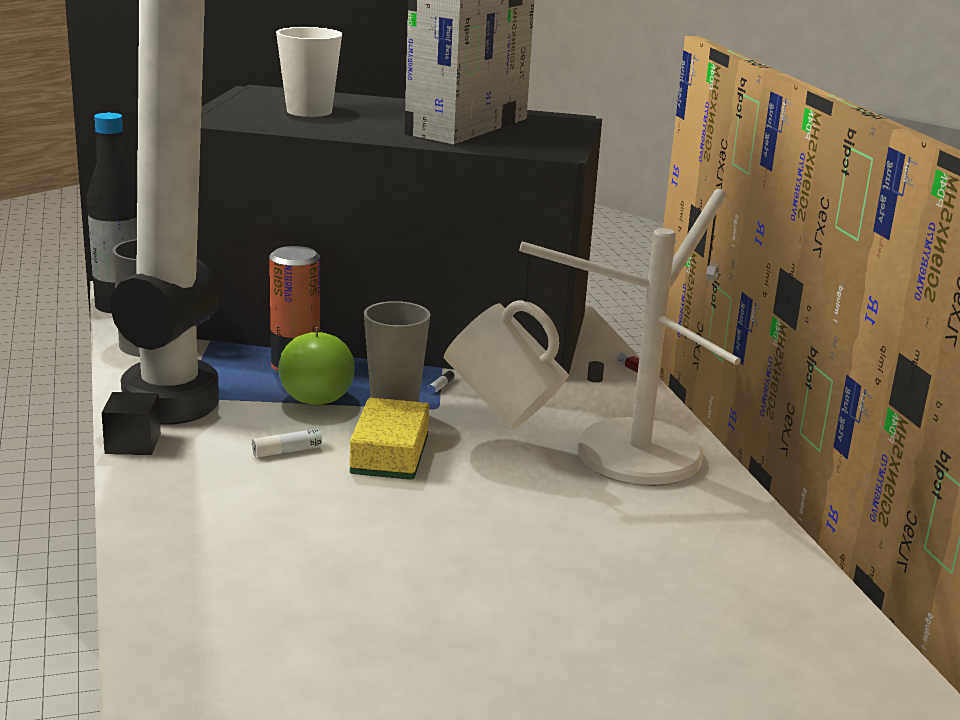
the sponge located at x=389, y=438 camera distance ... 120 cm
range to the block located at x=131, y=423 ... 120 cm
depth to the cap located at x=595, y=371 ... 142 cm
camera range to the plug located at x=629, y=361 ... 146 cm
the point at x=571, y=290 camera range ... 138 cm
more distant of the point at x=551, y=124 / the point at x=452, y=513 ... the point at x=551, y=124
